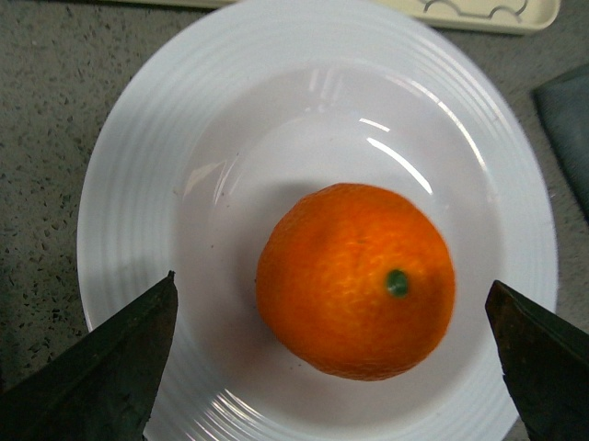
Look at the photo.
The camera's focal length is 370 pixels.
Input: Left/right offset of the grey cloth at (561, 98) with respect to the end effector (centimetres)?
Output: Right by 16.4 cm
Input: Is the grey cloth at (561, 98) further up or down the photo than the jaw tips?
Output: Up
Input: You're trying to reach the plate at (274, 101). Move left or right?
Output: Left
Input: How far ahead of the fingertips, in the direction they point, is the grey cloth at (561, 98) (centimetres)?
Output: 16.6 cm
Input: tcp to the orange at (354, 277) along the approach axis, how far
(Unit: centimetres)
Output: 0.8 cm
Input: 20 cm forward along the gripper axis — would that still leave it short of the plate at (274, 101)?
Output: Nope
